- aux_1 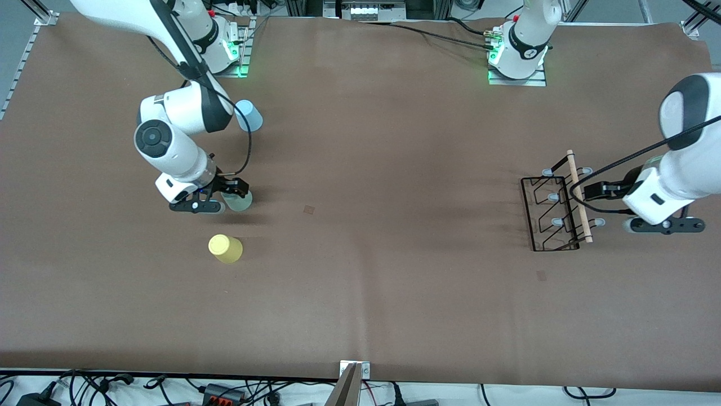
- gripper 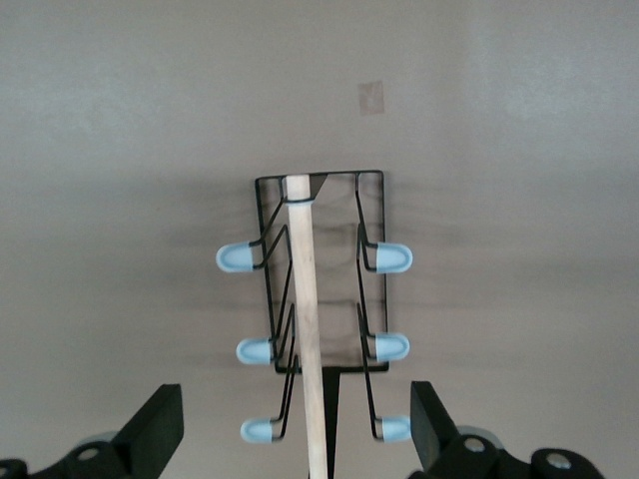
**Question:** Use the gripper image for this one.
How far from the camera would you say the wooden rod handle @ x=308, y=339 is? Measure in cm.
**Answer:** 26 centimeters

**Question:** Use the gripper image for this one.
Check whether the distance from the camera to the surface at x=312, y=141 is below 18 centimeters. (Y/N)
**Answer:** N

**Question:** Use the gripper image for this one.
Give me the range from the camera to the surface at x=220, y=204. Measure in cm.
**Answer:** 41 centimeters

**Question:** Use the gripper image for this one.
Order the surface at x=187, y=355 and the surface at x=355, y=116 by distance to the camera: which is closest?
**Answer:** the surface at x=355, y=116

